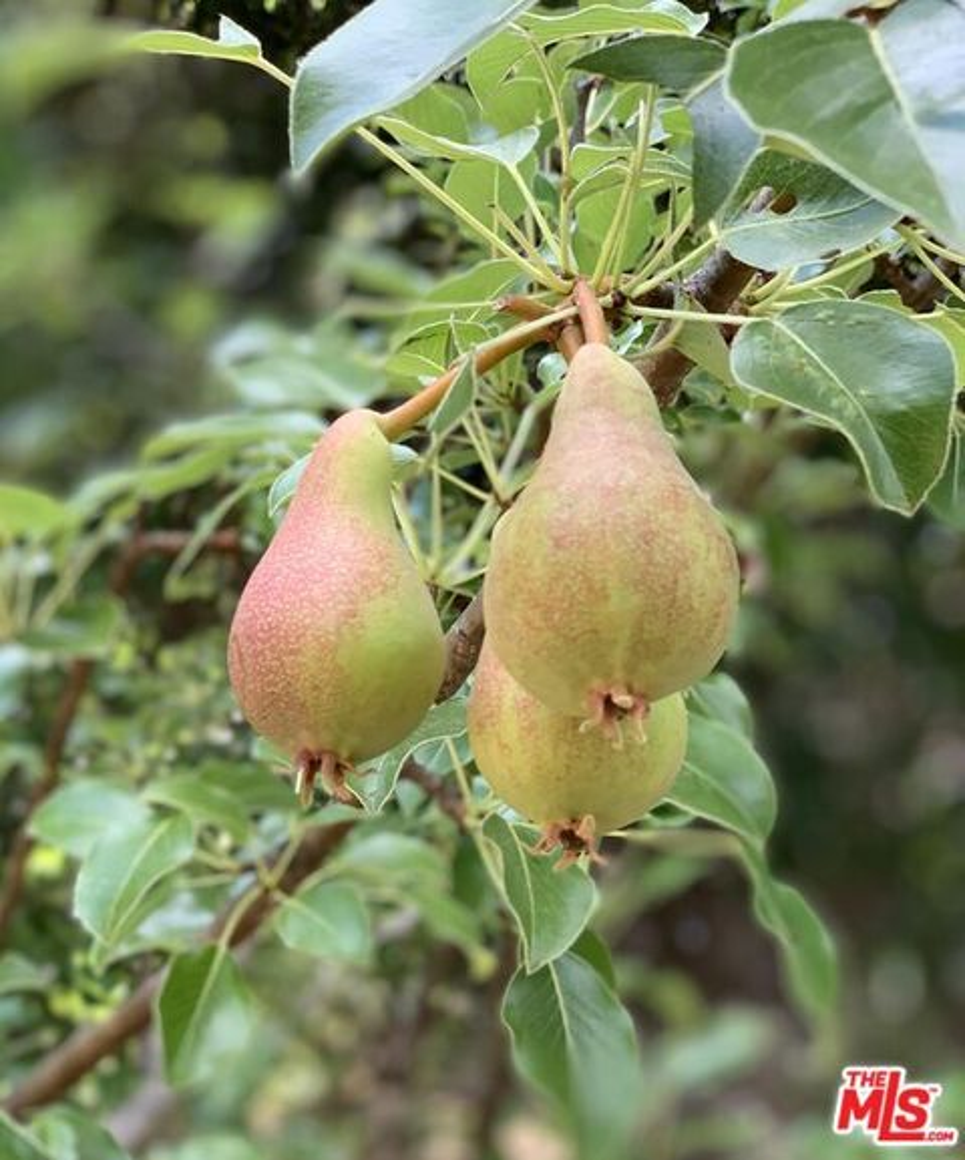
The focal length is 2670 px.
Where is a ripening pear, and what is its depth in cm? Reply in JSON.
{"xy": [338, 616], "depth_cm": 55.9}
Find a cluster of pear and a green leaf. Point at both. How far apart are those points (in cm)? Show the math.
Cluster of pear: at (547, 614), depth ≈ 54.5 cm
Green leaf: at (861, 387), depth ≈ 60.6 cm
Difference in the image plane ≈ 8.9 cm
Depth difference = 60.6 - 54.5 = 6.1 cm
Distance = √(difference in the image plane² + depth difference²) = √(8.9² + 6.1²) = 10.8 cm
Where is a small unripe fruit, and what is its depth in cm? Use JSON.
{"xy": [569, 756], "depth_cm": 57.1}
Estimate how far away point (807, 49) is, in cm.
53.9
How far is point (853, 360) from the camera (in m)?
0.609
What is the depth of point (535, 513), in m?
0.551
